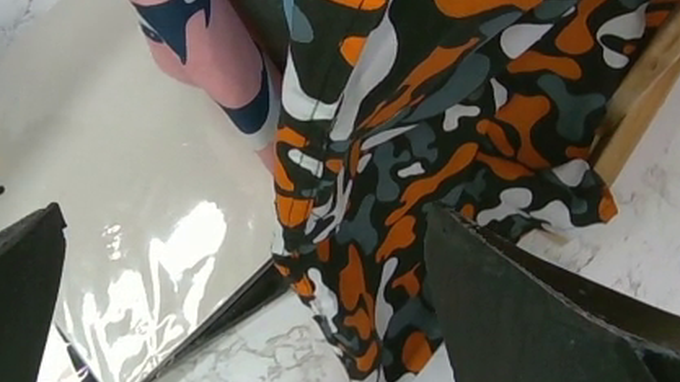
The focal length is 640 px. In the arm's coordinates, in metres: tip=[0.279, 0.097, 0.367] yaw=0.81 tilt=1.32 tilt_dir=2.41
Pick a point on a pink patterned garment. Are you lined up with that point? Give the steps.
Pink patterned garment: pixel (201, 43)
Where the gripper would land if it went straight down: (314, 375)
Offset right in the image ≈ -0.032 m
Offset up in the image ≈ 0.117 m
Image right, in the arm's axes = (cos(yaw), sin(yaw)) = (cos(0.81), sin(0.81)) = (0.689, 0.724)
Image up, in the arm's axes = (-sin(yaw), cos(yaw)) = (-0.724, 0.689)
Move = offset right × image right + offset up × image up = -0.032 × (0.689, 0.724) + 0.117 × (-0.724, 0.689) = (-0.107, 0.057) m
Target = tip + move = (0.279, 0.097) + (-0.107, 0.057) = (0.172, 0.154) m
Distance to move = √((-0.107)² + 0.057²) = 0.121 m
Lined up (within 0.02 m)? 0.121 ≥ 0.02, so no
